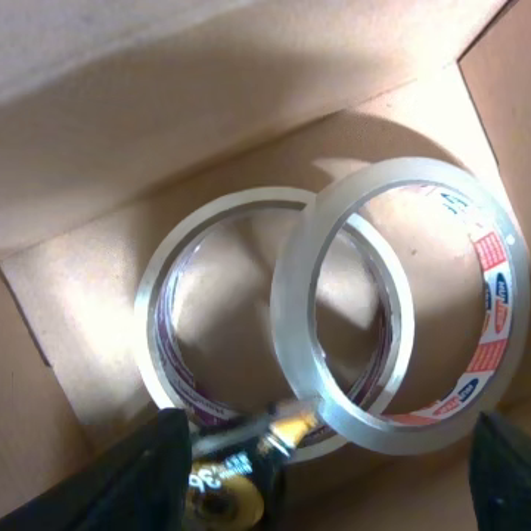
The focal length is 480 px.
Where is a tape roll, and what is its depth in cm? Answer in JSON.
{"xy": [416, 432], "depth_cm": 14.7}
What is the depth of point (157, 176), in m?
0.15
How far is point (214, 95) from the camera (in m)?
0.11
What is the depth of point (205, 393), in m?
0.17
